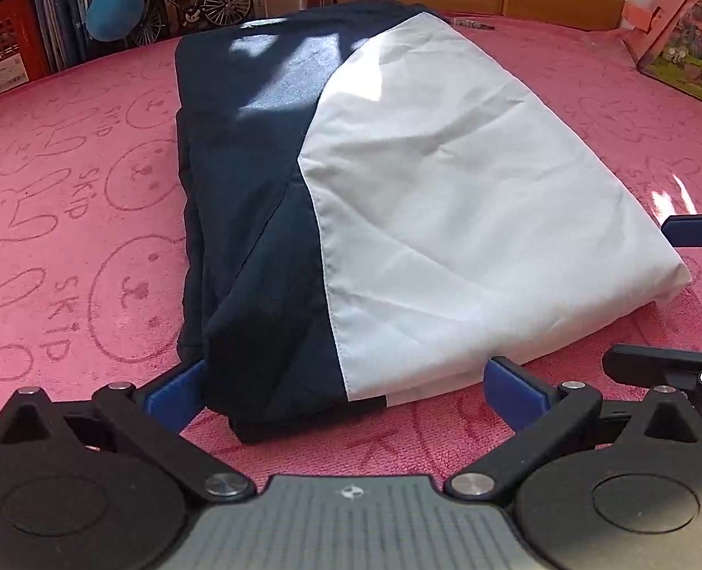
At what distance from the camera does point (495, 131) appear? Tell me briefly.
Its depth is about 20.6 centimeters.
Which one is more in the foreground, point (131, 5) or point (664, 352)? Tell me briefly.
Point (664, 352) is nearer.
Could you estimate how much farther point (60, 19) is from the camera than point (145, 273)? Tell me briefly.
Point (60, 19) sits 13.6 centimeters further back.
